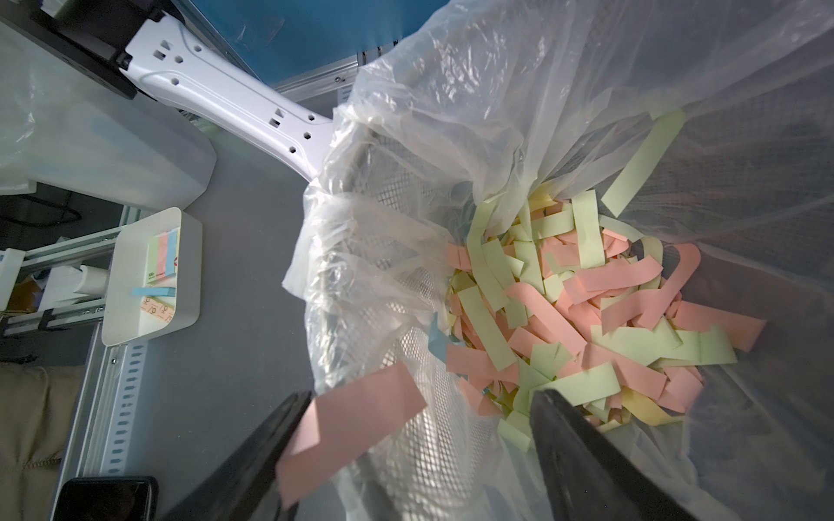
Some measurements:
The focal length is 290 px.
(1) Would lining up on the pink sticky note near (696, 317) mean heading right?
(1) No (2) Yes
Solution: 2
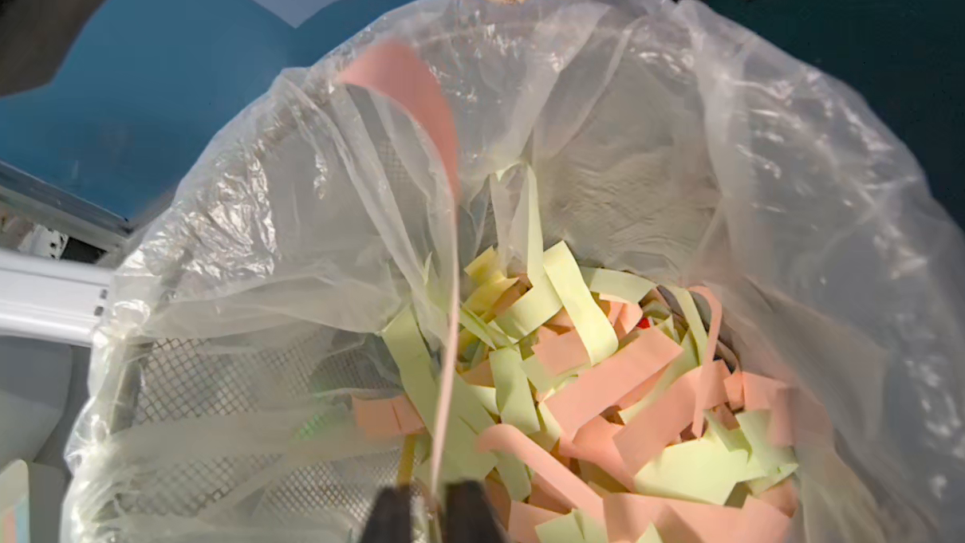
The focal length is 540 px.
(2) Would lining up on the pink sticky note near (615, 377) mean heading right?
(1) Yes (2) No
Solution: 1
